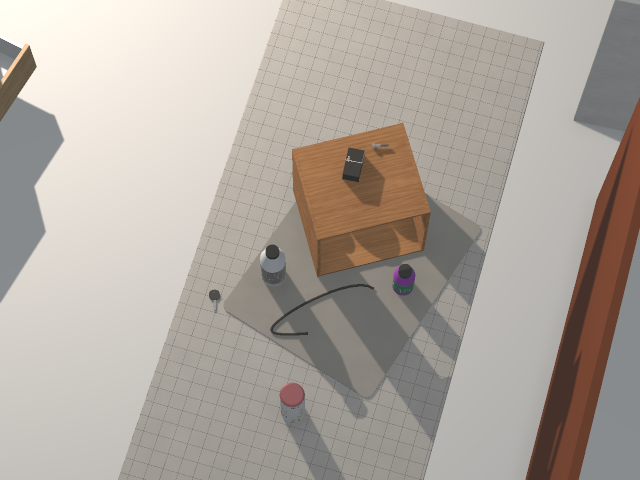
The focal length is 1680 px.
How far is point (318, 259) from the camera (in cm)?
361.7
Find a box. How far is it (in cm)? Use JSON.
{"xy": [353, 164], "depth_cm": 353.6}
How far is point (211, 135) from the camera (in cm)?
475.0
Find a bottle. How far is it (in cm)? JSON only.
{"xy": [403, 279], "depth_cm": 363.2}
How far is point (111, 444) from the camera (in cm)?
443.2
